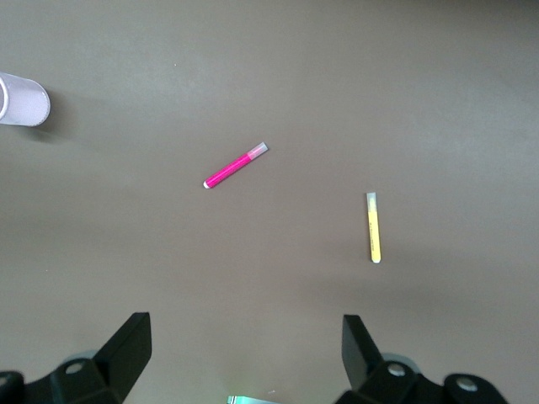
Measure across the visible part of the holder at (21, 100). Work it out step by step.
Physical span ~ 7.7 cm
Edge pixels: (25, 78), (25, 125)
Span in pixels = 125 - 78 = 47 px
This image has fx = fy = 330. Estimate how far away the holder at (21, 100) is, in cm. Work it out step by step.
Distance = focal length * physical span / span in pixels = 330 * 7.7 / 47 = 54.1 cm
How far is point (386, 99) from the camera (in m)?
0.568
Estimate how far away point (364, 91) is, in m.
0.567
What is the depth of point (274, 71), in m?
0.566
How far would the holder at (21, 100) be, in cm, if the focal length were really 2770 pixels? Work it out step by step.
Distance = focal length * physical span / span in pixels = 2770 * 7.7 / 47 = 453.8 cm
